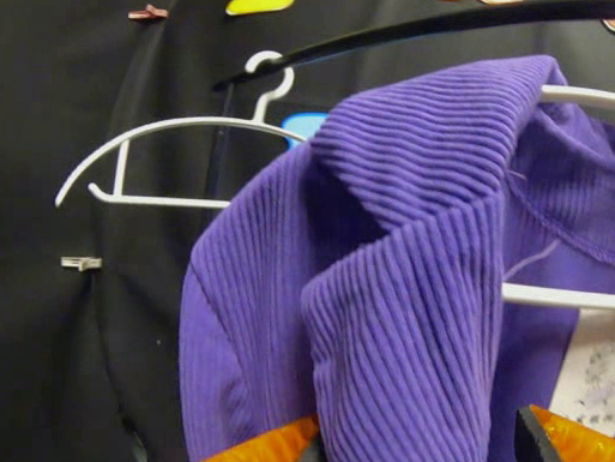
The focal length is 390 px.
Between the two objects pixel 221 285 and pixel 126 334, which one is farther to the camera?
pixel 126 334

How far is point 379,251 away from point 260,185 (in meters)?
0.06

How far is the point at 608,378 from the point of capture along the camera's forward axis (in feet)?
0.43

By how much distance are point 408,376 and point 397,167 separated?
6.5 centimetres

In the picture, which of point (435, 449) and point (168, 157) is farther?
point (168, 157)

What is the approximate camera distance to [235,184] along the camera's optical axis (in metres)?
0.79

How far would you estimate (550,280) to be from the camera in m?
0.13

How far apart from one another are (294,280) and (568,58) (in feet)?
2.32

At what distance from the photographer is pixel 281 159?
0.14m

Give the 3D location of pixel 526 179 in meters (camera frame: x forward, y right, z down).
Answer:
(0.134, 0.086, -0.024)

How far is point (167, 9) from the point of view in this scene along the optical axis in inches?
34.72

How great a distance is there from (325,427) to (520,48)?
0.73 metres

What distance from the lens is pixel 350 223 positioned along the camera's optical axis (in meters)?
0.12

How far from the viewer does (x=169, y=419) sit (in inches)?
35.64

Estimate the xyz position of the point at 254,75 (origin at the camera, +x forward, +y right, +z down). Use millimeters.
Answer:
(398, -70, -193)

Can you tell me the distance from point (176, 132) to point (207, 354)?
826 mm

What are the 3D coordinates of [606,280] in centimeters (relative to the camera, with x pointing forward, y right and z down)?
(12.7, 12.6, 2.5)

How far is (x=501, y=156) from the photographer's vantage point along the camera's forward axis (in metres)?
0.10

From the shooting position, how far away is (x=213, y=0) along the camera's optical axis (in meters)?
0.82

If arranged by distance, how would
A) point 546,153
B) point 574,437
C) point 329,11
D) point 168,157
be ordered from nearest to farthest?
point 574,437, point 546,153, point 329,11, point 168,157

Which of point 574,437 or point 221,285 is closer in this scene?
point 574,437

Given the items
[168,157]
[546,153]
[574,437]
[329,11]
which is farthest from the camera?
[168,157]

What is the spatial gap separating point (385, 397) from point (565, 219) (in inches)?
4.30
